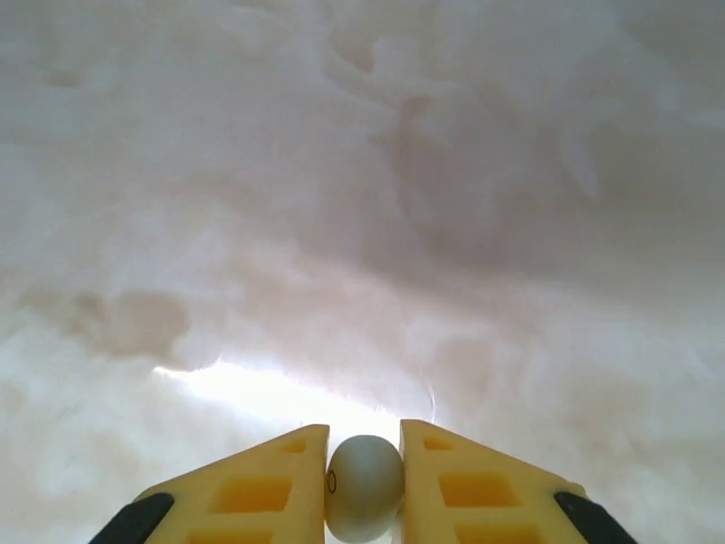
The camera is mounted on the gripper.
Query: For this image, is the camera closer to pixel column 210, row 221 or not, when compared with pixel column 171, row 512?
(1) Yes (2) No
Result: (2)
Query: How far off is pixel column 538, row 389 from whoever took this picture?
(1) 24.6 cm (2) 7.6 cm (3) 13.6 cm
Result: (3)
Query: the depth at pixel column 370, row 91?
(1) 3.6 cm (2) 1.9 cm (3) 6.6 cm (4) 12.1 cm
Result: (4)
